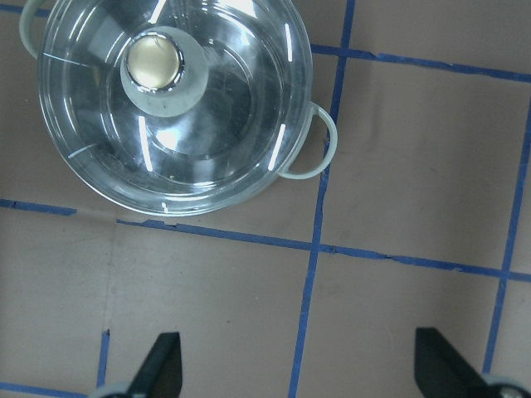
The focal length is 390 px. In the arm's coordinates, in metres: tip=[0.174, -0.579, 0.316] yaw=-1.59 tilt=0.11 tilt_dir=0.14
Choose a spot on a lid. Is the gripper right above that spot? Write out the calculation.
Lid: pixel (176, 99)
Where the gripper would land: (283, 245)
Error right in the image ≈ -0.082 m
Error up in the image ≈ 0.136 m
Image right, in the arm's axes = (cos(yaw), sin(yaw)) = (cos(-1.59), sin(-1.59)) = (-0.019, -1.000)
Image up, in the arm's axes = (-sin(yaw), cos(yaw)) = (1.000, -0.019)
Move = error right × image right + error up × image up = -0.082 × (-0.019, -1.000) + 0.136 × (1.000, -0.019) = (0.138, 0.079) m
Target = tip + move = (0.174, -0.579) + (0.138, 0.079) = (0.312, -0.500) m
Distance to move = √(0.138² + 0.079²) = 0.159 m
Lined up (within 0.02 m)? 0.159 ≥ 0.02, so no
